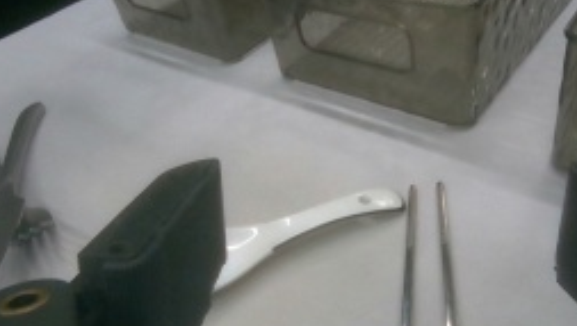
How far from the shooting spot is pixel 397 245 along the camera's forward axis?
9.17 inches

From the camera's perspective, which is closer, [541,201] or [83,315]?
[83,315]

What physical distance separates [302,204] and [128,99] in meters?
0.190

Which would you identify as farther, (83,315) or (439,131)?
(439,131)

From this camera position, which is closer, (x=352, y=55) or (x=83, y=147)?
(x=352, y=55)

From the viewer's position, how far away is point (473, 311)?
0.199 m

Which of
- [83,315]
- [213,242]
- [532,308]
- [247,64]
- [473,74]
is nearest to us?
[83,315]

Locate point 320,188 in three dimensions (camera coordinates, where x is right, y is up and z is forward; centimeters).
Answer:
(1.8, -1.4, 27.3)

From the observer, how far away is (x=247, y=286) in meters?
0.236

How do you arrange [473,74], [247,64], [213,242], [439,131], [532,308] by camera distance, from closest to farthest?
[213,242] → [532,308] → [473,74] → [439,131] → [247,64]

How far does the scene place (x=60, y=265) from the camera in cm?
27.4

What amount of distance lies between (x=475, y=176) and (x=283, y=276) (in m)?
0.112

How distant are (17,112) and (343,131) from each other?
0.264m

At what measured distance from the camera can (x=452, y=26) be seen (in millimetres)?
239

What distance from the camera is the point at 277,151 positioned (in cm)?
30.5

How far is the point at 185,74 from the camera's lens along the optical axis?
39.9 centimetres

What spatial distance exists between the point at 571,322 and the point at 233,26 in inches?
11.82

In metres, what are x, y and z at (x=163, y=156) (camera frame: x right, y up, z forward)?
(-0.078, 0.004, 0.326)

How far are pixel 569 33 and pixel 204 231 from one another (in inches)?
7.25

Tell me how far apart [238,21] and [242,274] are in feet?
0.718

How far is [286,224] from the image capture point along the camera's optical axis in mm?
249

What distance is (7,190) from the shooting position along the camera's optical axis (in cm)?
31.1

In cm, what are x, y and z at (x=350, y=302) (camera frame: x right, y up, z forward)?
(2.8, -6.1, 21.7)
